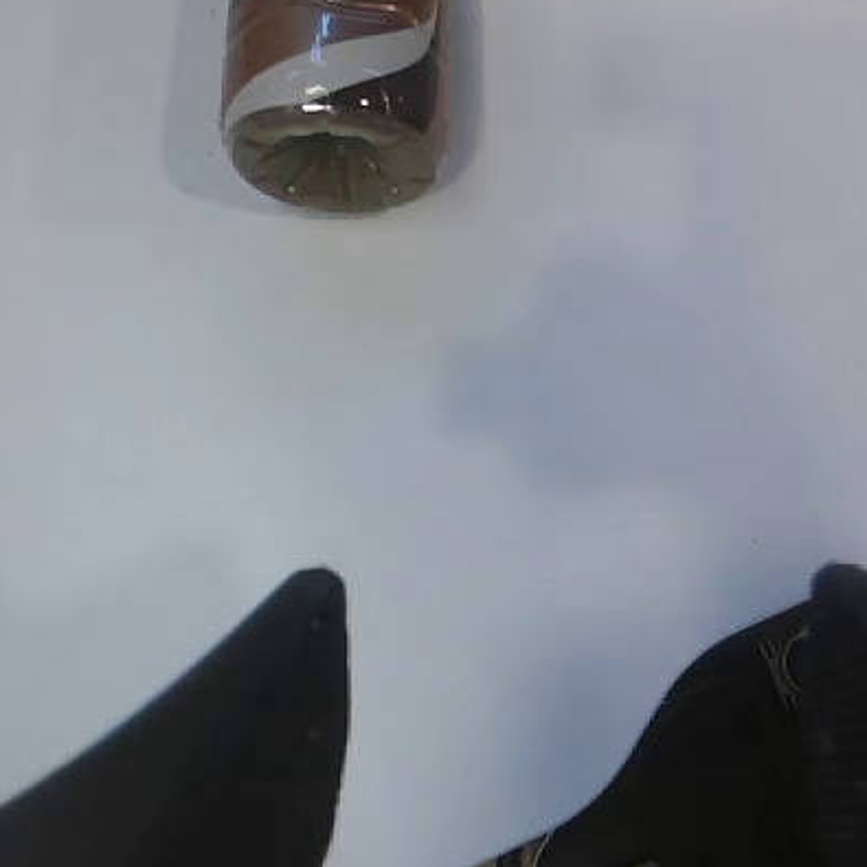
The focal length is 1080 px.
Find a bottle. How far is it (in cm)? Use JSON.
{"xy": [339, 12], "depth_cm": 26.3}
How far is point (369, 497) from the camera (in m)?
0.297
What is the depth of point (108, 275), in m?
0.303
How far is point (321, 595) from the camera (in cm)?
10.9
